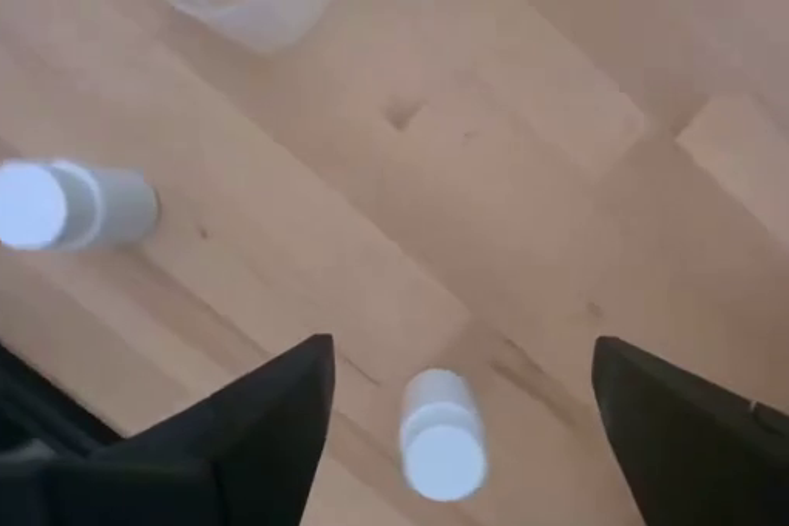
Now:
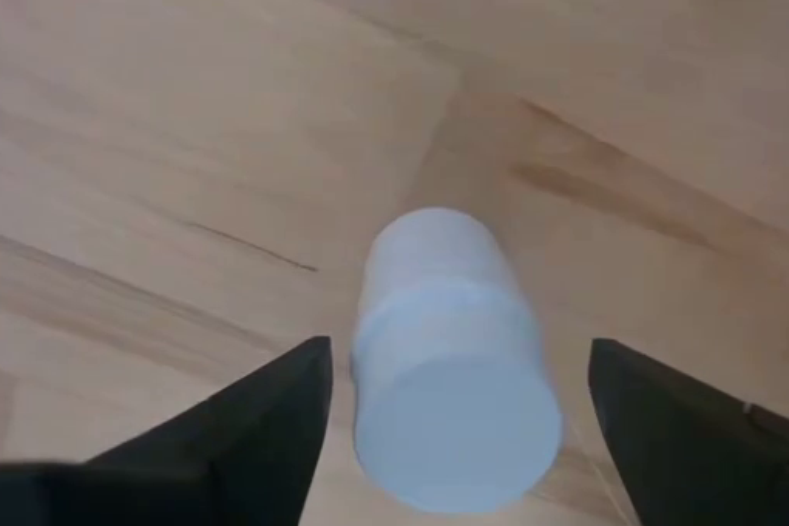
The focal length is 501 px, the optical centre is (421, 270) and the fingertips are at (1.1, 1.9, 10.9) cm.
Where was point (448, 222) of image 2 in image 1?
[449, 377]
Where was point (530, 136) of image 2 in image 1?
[498, 349]
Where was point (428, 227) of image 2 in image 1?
[445, 378]
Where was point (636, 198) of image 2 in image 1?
[545, 393]
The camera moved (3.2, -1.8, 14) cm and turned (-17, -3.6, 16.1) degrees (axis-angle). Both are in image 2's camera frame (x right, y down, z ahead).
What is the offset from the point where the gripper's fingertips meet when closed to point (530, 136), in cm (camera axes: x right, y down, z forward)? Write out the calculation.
Match in image 1: (498, 349)
Lens distortion: small
Corrected for the turn = (498, 349) rotated by (17, 3.6, -16.1) degrees = (529, 172)
Parallax in y = 172 - 136 = 36 px
Pixels from centre = 172 - 270 = -98 px
Depth = (focal length * move down - pixels from centre * move ahead) / parallax = (501 * (-1.8) - (-98) * 14) / 36 = (-901.8 - (-1372)) / 36 = 470.2 / 36 = 13.1 cm
Right of the camera = (x - centre x) * depth / focal length = (530 - 421) * 13.1 / 501 = 2.9 cm
Down from the camera = (y - centre y) * depth / focal length = (136 - 270) * 13.1 / 501 = -3.5 cm
Offset = (right, down, depth) - fingertips = (2.9, -3.5, 13.1) - (1.1, 1.9, 10.9) = (1.8, -5.4, 2.2) cm
Between the fingers? no
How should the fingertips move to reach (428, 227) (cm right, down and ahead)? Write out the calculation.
Match in image 1: (445, 378)
Lens distortion: small
Corrected for the turn = (445, 378) rotated by (17, 3.6, -16.1) degrees = (484, 215)
Parallax in x = 484 - 428 = 56 px
Pixels from centre = 484 - 421 = 63 px
Depth = (focal length * move right - pixels from centre * move ahead) / parallax = (501 * 3.2 - 63 * 14) / 56 = (1603.2 - 882) / 56 = 721.2 / 56 = 12.9 cm
Right of the camera = (x - centre x) * depth / focal length = (428 - 421) * 12.9 / 501 = 0.2 cm
Down from the camera = (y - centre y) * depth / focal length = (227 - 270) * 12.9 / 501 = -1.1 cm
Offset = (right, down, depth) - fingertips = (0.2, -1.1, 12.9) - (1.1, 1.9, 10.9) = (-0.9, -3.0, 2.0) cm
Between the fingers? no
